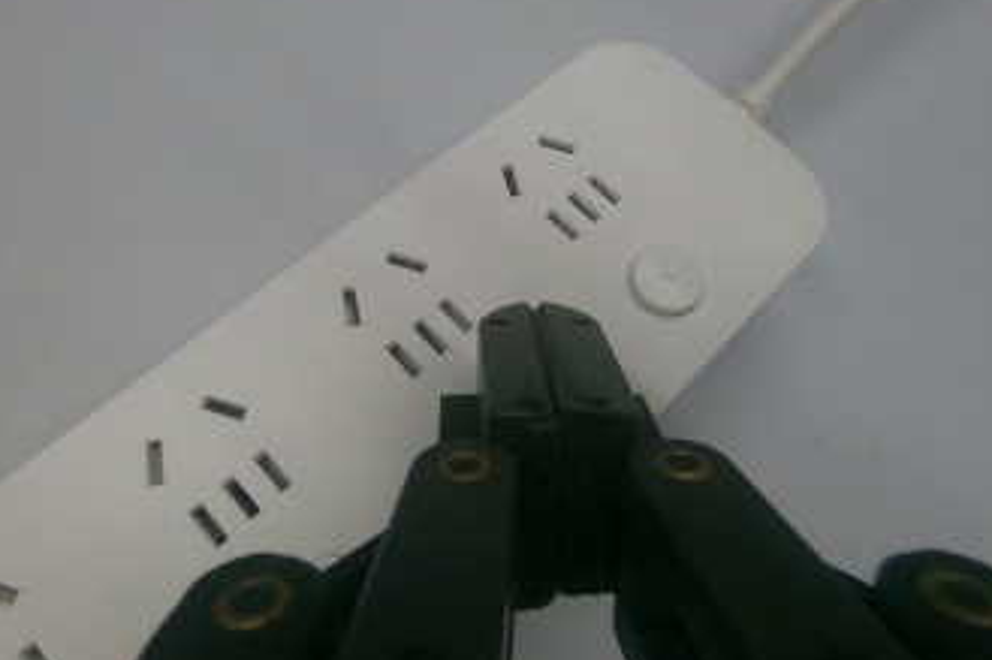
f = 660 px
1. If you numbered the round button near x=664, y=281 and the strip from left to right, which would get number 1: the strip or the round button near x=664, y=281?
The strip.
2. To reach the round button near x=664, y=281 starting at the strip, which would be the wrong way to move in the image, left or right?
Left.
